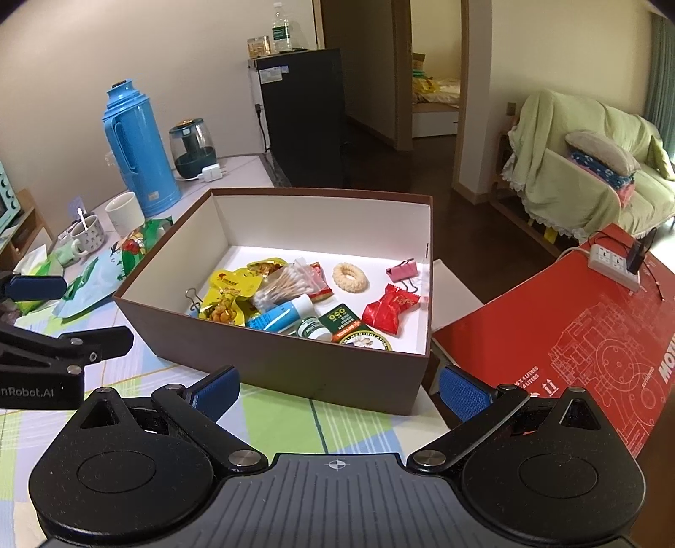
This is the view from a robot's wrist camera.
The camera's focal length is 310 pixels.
What's the depth of the spot at 150,199 in this frame?
A: 65.3 cm
B: 111.3 cm
A
How far does the camera sit from the red mat at 591,333?
A: 82.2 cm
B: 151.2 cm
C: 44.7 cm
D: 278.1 cm
C
how far away is the pink clip at 403,270 from the camera in this shot
A: 44.3 cm
B: 14.0 cm
C: 78.8 cm
D: 24.9 cm
A
For my depth test, please say which of the brown box at 287,367 and the red candy at 390,310 is the farther object.
A: the red candy
B: the brown box
A
I want to know how far the green card at 346,321 is from the blue tube at 279,316.
A: 37.5 cm
B: 8.6 cm
C: 18.0 cm
B
please estimate depth for the blue tube at 279,316
A: 38.8 cm
B: 68.0 cm
A
What's the camera's distance to the green card at 346,321?
A: 6.5 cm
B: 22.0 cm
C: 11.9 cm
D: 40.4 cm
D
